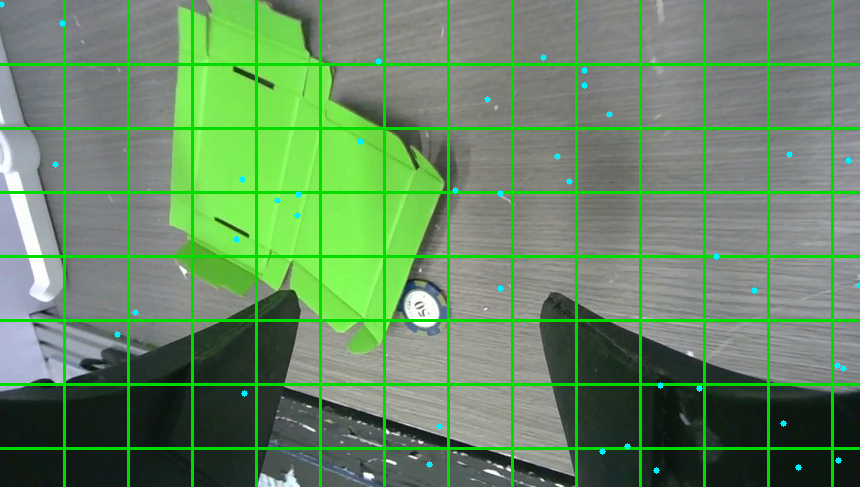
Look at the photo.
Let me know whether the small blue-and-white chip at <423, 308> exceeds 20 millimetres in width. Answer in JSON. {"answer": true}
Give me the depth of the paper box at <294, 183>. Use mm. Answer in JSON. {"answer_mm": 318}
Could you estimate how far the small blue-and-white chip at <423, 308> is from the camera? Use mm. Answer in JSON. {"answer_mm": 293}
